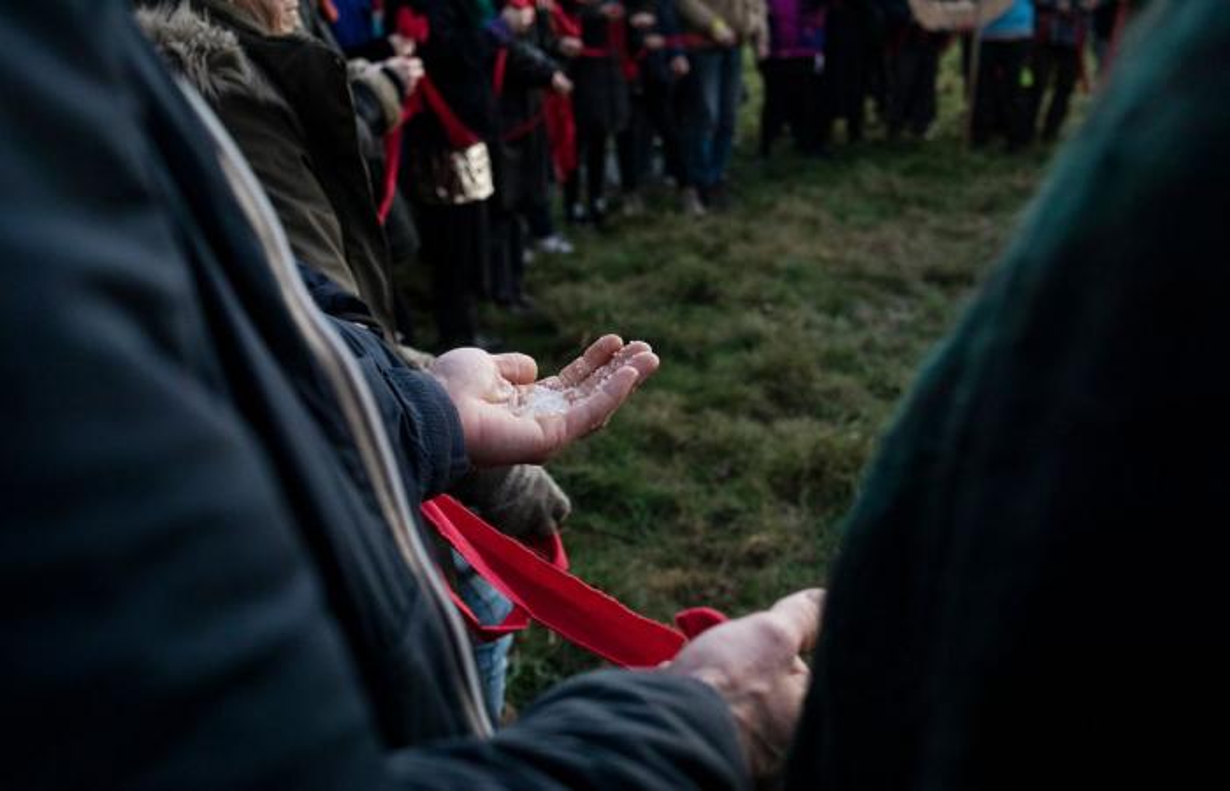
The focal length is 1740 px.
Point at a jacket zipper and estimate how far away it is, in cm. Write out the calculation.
Position in the image: (352, 406)
Opposite edges: (178, 79), (489, 733)
Span in pixels = sqrt((489 - 178)^2 + (733 - 79)^2) = 724 px
Actual span: about 45.0 cm
Distance = focal length * actual span / span in pixels = 1740 * 45.0 / 724 = 108.1 cm
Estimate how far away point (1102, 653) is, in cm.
96.7
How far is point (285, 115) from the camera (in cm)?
156.3
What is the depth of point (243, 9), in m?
1.59
